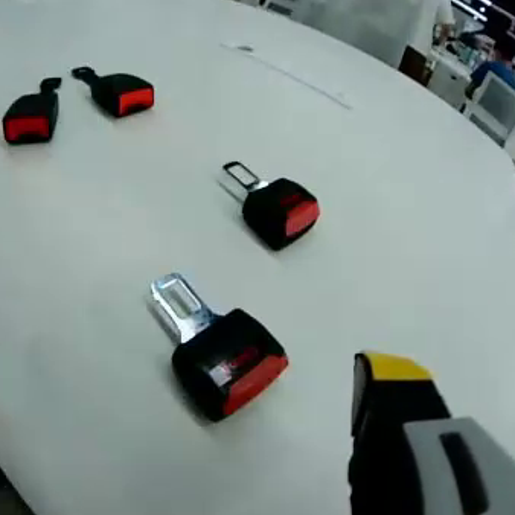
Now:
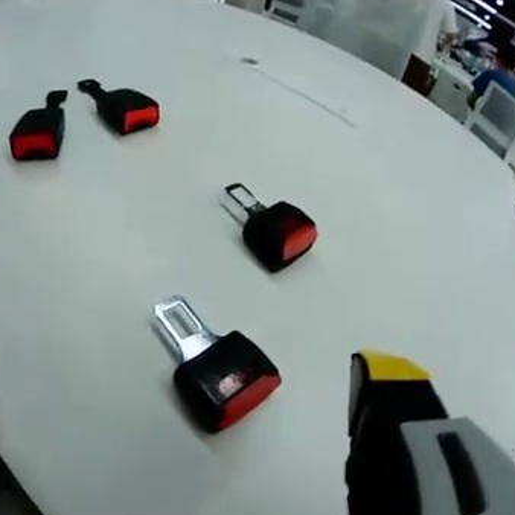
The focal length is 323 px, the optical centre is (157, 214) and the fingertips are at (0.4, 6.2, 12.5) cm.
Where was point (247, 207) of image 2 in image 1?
[246, 185]
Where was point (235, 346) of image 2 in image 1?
[238, 325]
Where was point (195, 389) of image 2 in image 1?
[196, 372]
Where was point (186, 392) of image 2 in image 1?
[186, 376]
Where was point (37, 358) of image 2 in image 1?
[30, 347]
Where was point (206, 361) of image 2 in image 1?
[206, 343]
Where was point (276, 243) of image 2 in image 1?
[277, 219]
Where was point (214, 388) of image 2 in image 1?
[217, 371]
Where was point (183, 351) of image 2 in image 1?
[181, 332]
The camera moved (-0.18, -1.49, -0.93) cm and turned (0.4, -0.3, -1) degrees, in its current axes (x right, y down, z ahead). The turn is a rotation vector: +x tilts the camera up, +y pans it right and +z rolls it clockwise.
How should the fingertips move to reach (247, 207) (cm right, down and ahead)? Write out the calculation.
In image 1: (246, 185)
Lens distortion: too large to triangulate
Depth ≈ 27.2 cm
Right of the camera ≈ 7.8 cm
Down from the camera ≈ -0.6 cm
From the fingertips = (right, down, depth) - fingertips = (7.8, -0.6, 27.2) - (0.4, 6.2, 12.5) = (7.4, -6.8, 14.7) cm
Would the fingertips close on that exact spot? no
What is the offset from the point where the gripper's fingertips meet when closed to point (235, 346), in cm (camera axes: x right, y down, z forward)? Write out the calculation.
In image 1: (238, 325)
Lens distortion: too large to triangulate
Depth ≈ 16.6 cm
Right of the camera ≈ 4.3 cm
Down from the camera ≈ 7.4 cm
From the fingertips = (right, down, depth) - fingertips = (4.3, 7.4, 16.6) - (0.4, 6.2, 12.5) = (3.9, 1.2, 4.1) cm
Would the fingertips close on that exact spot? no
